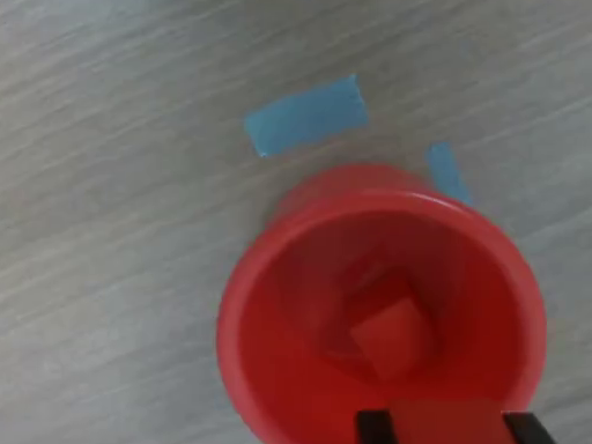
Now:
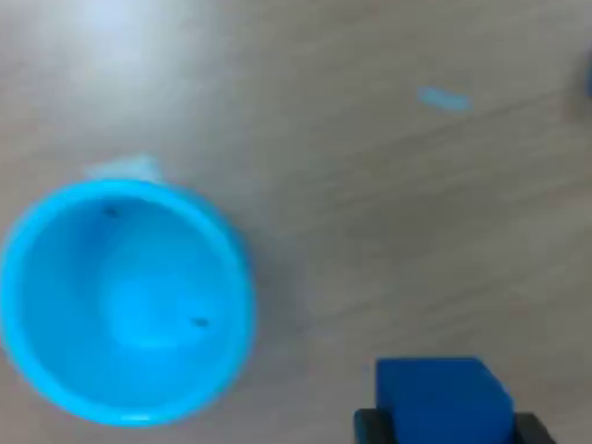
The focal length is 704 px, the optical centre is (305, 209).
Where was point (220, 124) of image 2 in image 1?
out of view
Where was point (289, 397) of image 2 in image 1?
out of view
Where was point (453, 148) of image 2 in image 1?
out of view
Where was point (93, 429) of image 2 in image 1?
[77, 24]
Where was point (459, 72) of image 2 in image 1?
out of view
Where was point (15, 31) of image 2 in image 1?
out of view
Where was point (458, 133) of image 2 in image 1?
out of view
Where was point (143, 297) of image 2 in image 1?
out of view
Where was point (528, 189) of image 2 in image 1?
out of view
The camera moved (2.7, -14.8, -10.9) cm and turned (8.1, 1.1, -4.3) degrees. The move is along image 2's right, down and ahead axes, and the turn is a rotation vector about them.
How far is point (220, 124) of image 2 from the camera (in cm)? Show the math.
Same point in image 1: out of view, so can't triangulate
Depth by eye: about 34.3 cm
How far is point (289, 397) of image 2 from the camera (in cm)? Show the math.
Same point in image 1: out of view, so can't triangulate
Depth by eye: about 36.3 cm
